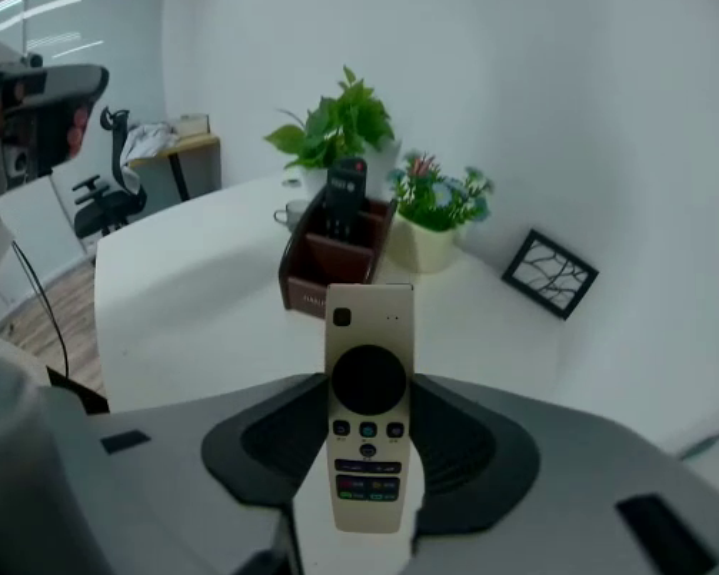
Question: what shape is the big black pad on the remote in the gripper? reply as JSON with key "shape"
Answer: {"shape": "circle"}

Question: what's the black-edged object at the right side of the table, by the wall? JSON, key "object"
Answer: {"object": "framed picture"}

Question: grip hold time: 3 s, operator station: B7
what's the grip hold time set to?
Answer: The grip hold time is 3 s.

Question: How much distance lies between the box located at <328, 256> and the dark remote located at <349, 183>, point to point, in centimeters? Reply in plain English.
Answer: The distance is about 8.8 cm.

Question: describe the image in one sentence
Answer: A gripper holds a cream remote control over a white table with a brown organizer holding a dark remote, two potted plants, a glass cup and a small black-framed picture.

